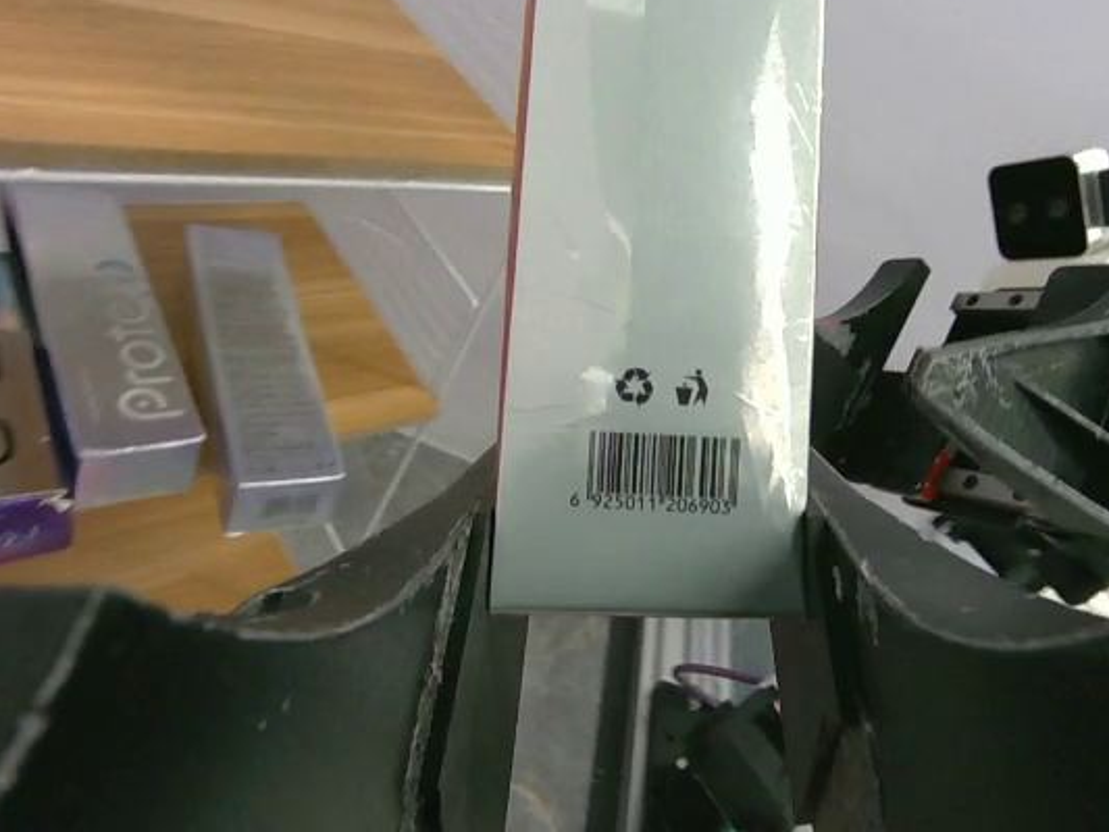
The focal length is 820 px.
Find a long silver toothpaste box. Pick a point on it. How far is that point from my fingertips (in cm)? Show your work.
Where the fingertips would meet: pixel (652, 437), depth ≈ 14.9 cm
Long silver toothpaste box: pixel (656, 394), depth ≈ 10.7 cm
Forward = object depth − fingertip depth = 10.7 − 14.9 = -4.2 cm
Right of the fingertips ≈ 0.1 cm
Down from the fingertips ≈ -1.1 cm
Distance = √(forward² + right² + down²) = √((-4.2)² + 0.1² + (-1.1)²) = 4.3 cm
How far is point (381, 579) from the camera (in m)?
0.079
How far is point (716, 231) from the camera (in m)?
0.110
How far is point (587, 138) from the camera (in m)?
0.110
